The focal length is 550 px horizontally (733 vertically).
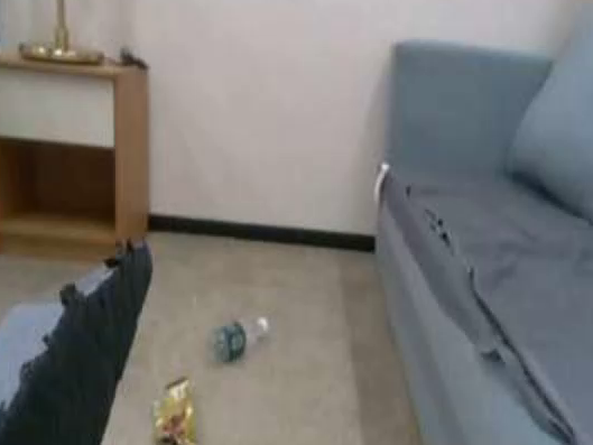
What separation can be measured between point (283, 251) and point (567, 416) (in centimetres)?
144.3

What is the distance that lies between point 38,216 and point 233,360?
85.3cm

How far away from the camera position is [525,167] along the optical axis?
60.89 inches

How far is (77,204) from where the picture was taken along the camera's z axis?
1855mm

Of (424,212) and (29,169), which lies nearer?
(424,212)

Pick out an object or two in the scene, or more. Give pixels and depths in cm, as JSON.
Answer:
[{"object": "bottle", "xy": [239, 335], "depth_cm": 126.4}]

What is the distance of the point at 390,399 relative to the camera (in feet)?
3.86

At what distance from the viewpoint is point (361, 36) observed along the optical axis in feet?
6.10

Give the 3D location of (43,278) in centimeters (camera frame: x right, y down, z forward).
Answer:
(-70.3, 11.9, 155.3)

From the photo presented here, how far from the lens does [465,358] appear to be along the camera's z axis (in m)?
0.70

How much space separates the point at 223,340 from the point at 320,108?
0.86 m

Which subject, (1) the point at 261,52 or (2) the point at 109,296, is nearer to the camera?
(2) the point at 109,296

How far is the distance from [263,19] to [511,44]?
2.773 ft

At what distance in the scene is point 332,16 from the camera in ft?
6.07

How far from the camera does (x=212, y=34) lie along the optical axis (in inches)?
73.72

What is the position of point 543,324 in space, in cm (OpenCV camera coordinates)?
(32.8, 10.1, 69.7)

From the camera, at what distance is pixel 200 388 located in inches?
45.42

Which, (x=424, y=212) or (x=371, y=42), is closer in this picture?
(x=424, y=212)
